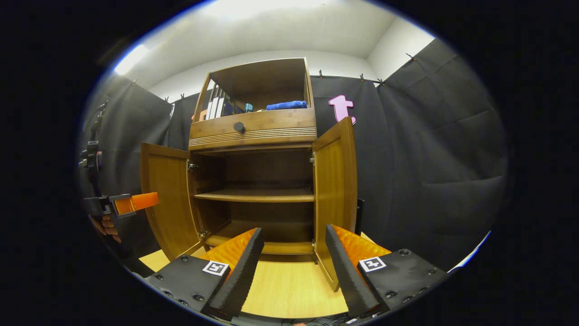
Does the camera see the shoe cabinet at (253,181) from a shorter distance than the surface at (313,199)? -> no
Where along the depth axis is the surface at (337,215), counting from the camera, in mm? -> 301
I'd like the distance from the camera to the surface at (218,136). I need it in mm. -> 549
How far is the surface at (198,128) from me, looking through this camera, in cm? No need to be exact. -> 56
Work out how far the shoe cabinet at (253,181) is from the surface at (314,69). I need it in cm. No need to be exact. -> 127
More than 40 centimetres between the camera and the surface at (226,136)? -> yes
